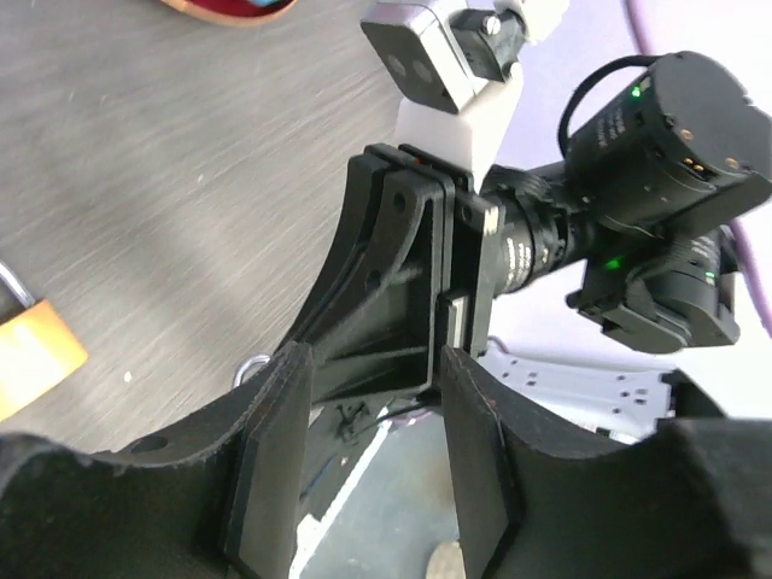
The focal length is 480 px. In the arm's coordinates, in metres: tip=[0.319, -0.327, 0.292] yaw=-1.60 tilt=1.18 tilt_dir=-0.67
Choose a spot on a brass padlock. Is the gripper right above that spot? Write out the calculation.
Brass padlock: at (41, 352)
Spot straight below the gripper: (37, 312)
Gap right in the image ~ 0.001 m
Gap up in the image ~ -0.026 m
Image right, in the arm's axes = (cos(yaw), sin(yaw)) = (cos(-1.60), sin(-1.60)) = (-0.029, -1.000)
Image up, in the arm's axes = (-sin(yaw), cos(yaw)) = (1.000, -0.029)
Move = gap right * image right + gap up * image up = 0.001 * (-0.029, -1.000) + (-0.026) * (1.000, -0.029) = (-0.026, 0.000) m
Goal = tip + move = (0.319, -0.327) + (-0.026, 0.000) = (0.293, -0.327) m
Distance to move = sqrt((-0.026)**2 + 0.000**2) = 0.026 m
Lined up (within 0.02 m)? 0.026 >= 0.02, so no
